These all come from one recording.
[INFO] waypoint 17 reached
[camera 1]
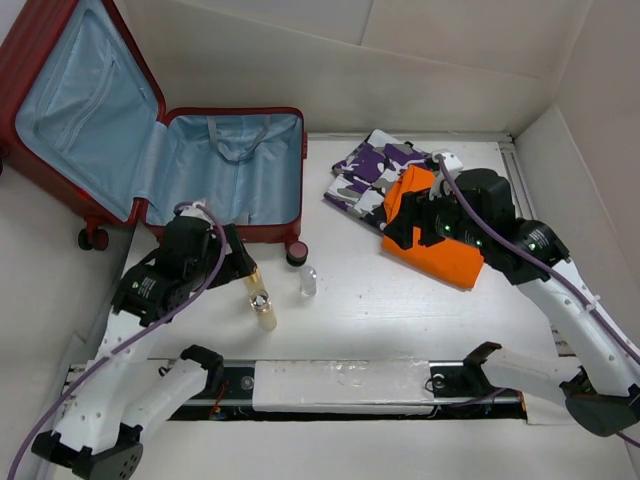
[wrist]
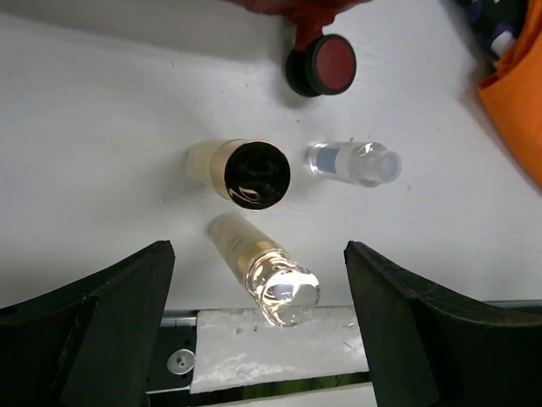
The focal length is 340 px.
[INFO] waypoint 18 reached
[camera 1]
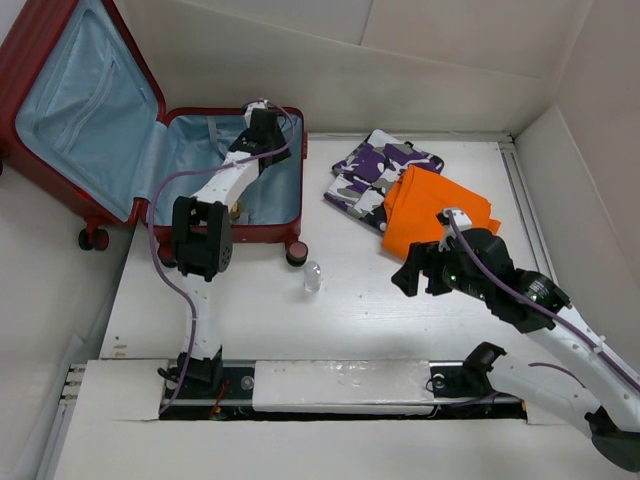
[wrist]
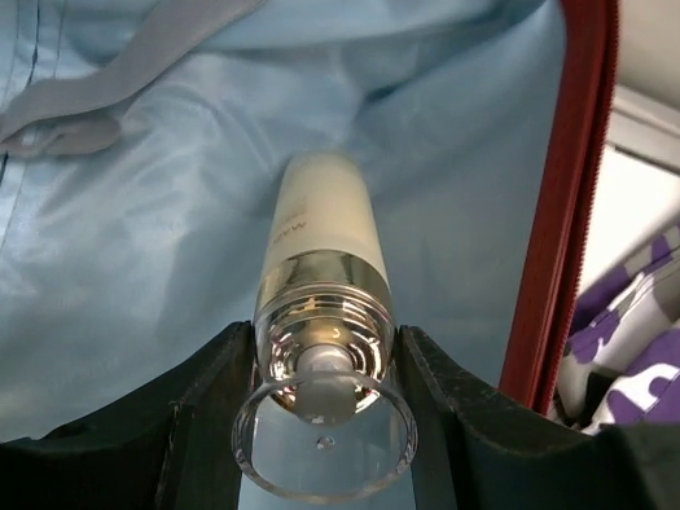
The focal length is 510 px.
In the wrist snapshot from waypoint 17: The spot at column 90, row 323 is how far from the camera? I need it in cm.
Depth: 8.1 cm.
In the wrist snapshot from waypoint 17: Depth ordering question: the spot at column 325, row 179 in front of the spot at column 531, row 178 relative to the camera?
yes
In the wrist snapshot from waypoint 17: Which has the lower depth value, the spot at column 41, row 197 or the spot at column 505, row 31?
The spot at column 41, row 197, I think.
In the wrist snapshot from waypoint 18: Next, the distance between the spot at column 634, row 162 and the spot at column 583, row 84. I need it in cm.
Close to 18.0 cm.
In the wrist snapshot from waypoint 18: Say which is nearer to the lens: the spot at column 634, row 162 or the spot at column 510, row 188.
It looks like the spot at column 510, row 188 is nearer.
